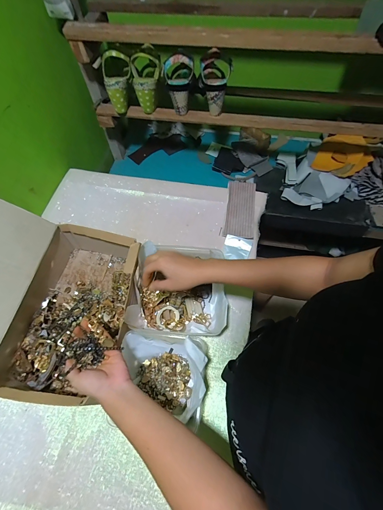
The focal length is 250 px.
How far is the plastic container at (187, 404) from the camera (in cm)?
46.8
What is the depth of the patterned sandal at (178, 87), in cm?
67.2
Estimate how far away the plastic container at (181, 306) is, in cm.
55.1
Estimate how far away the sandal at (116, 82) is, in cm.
68.3
